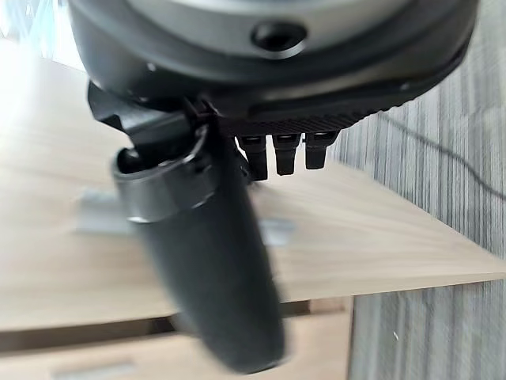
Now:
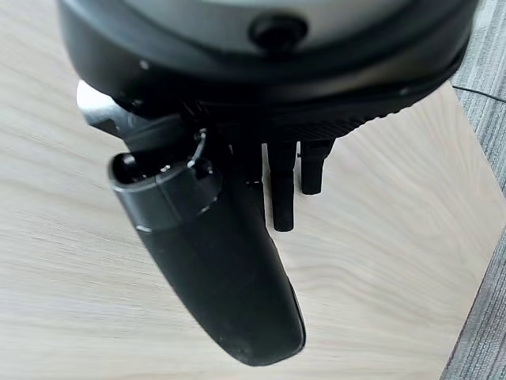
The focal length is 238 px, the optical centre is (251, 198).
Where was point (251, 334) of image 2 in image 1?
on the gripper
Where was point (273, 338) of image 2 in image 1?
on the gripper
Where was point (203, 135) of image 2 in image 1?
on the gripper
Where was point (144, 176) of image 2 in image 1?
on the gripper
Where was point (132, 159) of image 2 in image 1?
on the gripper
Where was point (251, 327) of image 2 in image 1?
on the gripper
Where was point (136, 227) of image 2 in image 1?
on the gripper
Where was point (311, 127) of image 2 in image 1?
on the gripper
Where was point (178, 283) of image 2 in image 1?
on the gripper
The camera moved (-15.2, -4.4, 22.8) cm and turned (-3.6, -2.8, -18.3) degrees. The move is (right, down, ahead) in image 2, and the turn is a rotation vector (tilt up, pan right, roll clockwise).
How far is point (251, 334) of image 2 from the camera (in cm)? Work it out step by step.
Same point in image 1: it moves with the camera, so can't triangulate
Depth: about 7.4 cm
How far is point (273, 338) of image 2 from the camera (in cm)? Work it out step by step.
Same point in image 1: it moves with the camera, so can't triangulate
Depth: about 7.8 cm
